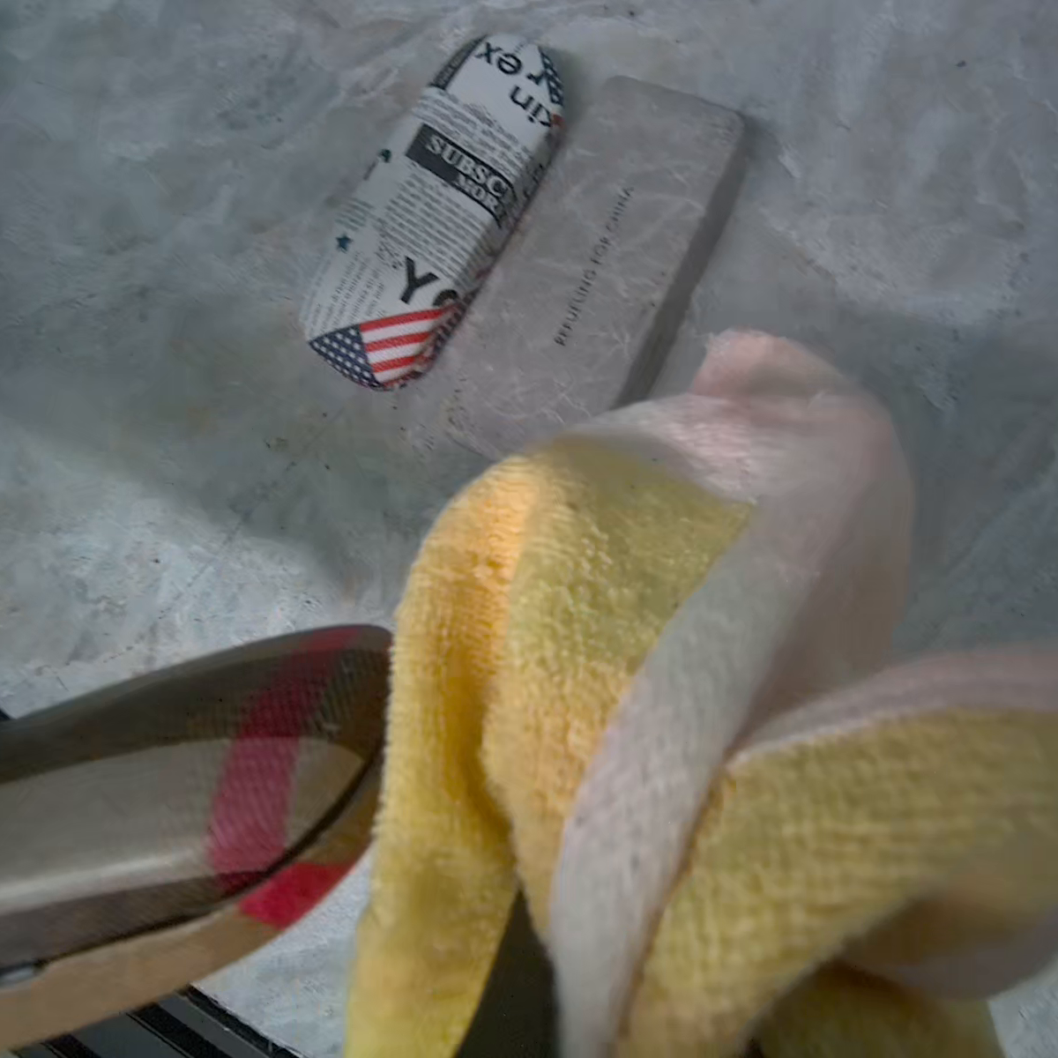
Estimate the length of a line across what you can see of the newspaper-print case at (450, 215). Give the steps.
Real size ≈ 6.7 cm
Edges: (370, 168), (503, 247)
Size in pixels = √((503 - 370)² + (247 - 168)²) = 155 px
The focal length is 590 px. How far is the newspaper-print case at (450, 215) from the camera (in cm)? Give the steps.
Distance = focal length · real size / size in pixels = 590 · 6.7 / 155 = 25.5 cm
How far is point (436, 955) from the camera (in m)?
0.083
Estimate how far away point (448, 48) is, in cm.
31.4
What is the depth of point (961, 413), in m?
0.244
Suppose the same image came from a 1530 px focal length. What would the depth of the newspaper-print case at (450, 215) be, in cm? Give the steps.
Distance = focal length · real size / size in pixels = 1530 · 6.7 / 155 = 66.1 cm
